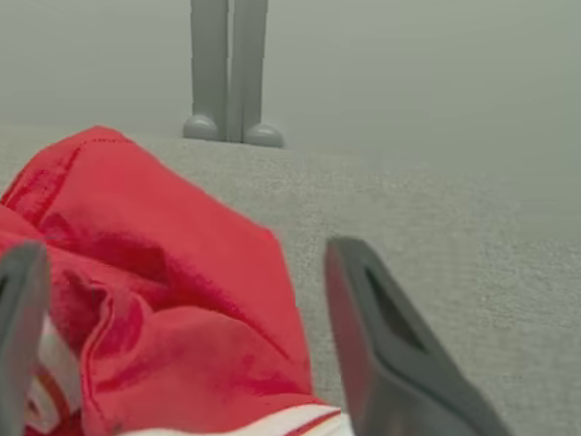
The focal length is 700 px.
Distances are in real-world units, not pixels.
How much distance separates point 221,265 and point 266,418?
0.179 feet

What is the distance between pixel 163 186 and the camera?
0.266 metres

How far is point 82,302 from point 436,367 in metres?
0.130

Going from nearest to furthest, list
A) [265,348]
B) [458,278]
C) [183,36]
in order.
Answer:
[265,348] → [458,278] → [183,36]

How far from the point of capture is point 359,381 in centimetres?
9.2

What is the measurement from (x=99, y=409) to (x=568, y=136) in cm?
63.3

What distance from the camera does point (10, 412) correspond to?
0.084 meters

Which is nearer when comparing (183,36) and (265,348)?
(265,348)

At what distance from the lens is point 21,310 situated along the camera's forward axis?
92mm

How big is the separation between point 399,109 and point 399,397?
0.654 meters

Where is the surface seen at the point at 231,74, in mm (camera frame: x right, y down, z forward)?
(-61, -149, 721)

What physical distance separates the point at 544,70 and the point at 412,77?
11.4 centimetres

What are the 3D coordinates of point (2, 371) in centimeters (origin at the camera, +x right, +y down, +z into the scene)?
(-3.5, 1.9, 8.2)

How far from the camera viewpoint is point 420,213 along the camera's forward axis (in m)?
0.387

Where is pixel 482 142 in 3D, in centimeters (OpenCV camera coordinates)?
(18.5, -7.5, 72.9)

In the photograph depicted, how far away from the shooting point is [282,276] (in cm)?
24.8

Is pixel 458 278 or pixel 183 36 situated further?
pixel 183 36

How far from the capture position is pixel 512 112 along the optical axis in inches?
27.89

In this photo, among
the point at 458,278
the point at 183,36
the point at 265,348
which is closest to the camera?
the point at 265,348

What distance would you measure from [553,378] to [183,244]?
15.3 cm

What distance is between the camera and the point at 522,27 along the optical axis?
0.664 metres

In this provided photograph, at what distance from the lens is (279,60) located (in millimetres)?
704
